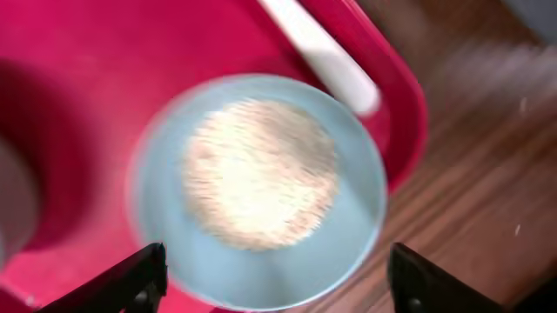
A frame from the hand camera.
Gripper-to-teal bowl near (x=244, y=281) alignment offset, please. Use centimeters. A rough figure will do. left by 2 cm / down by 7 cm
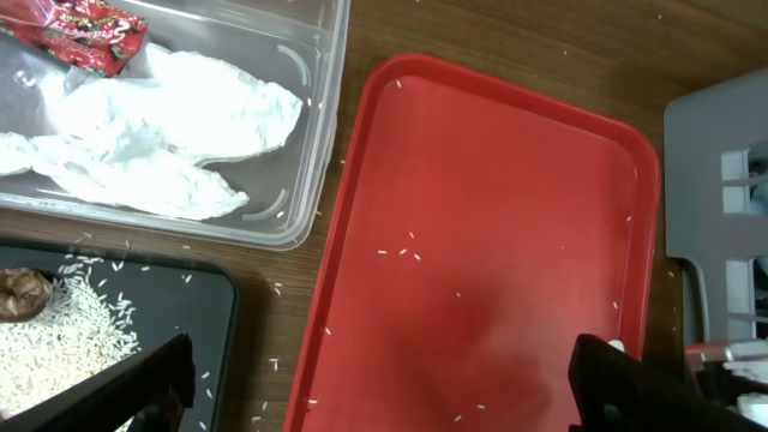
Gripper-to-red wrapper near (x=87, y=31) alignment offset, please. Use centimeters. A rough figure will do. left by 21 cm / up by 7 cm
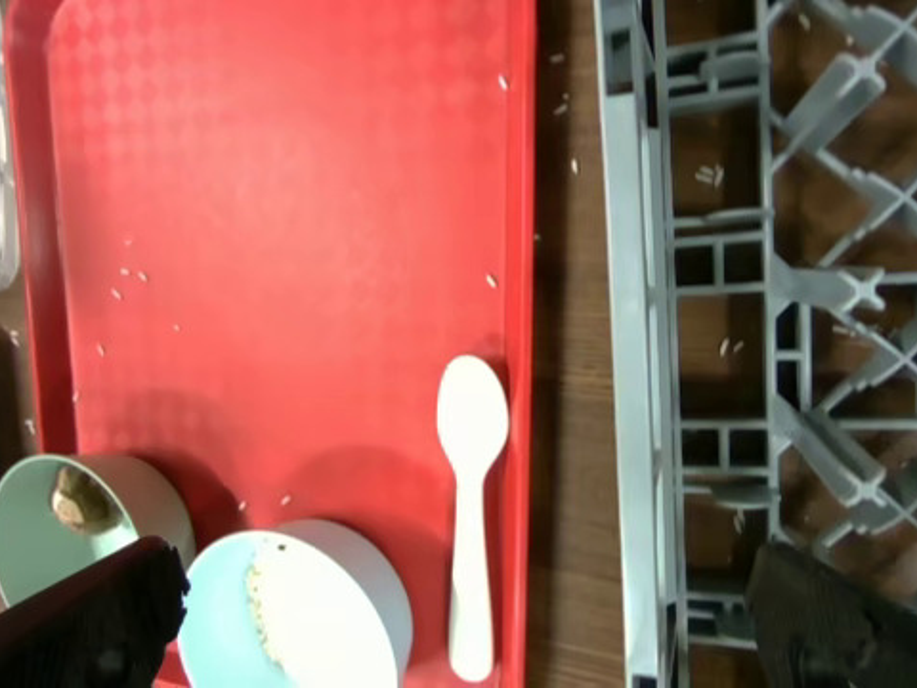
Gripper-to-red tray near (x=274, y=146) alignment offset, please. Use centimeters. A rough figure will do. left by 9 cm / up by 3 cm
